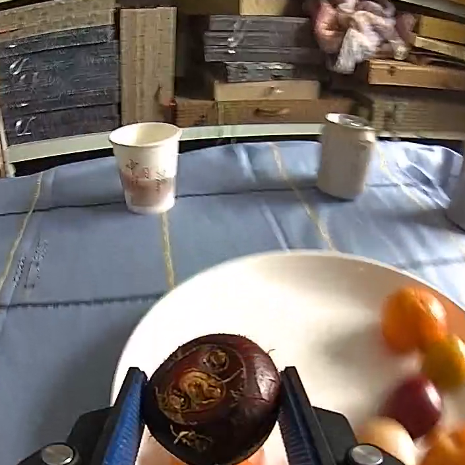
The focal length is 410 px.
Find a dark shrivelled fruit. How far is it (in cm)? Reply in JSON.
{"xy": [210, 402], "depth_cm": 10.6}
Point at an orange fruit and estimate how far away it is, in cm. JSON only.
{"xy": [412, 312], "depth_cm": 25.0}
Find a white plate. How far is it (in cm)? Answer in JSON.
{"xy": [309, 307], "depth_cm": 30.5}
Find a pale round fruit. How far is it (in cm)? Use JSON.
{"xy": [382, 432], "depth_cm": 18.8}
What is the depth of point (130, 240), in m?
0.391
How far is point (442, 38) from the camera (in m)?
1.065
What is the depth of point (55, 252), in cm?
37.7
